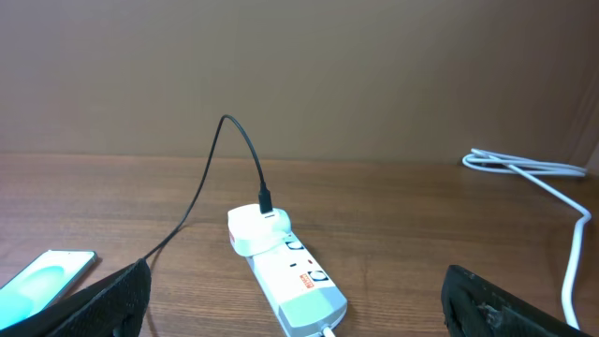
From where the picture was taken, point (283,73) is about 57.9 centimetres away.
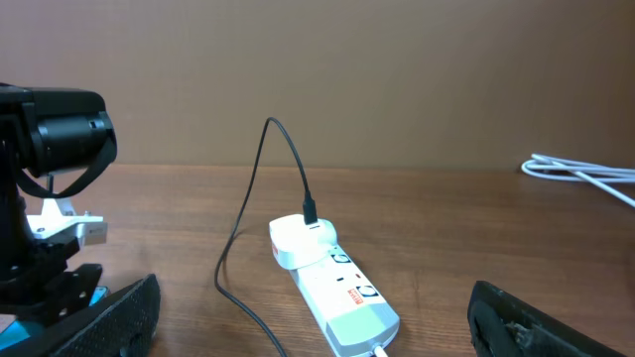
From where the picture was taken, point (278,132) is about 63.4 centimetres away.
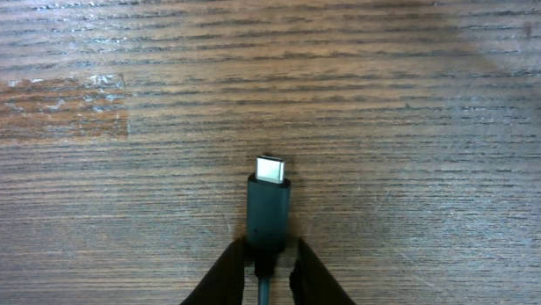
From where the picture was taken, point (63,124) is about 8.0 centimetres away.
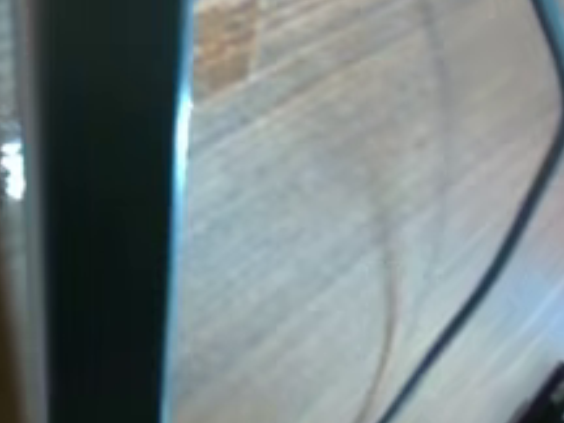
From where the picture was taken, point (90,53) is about 4.5 centimetres away.
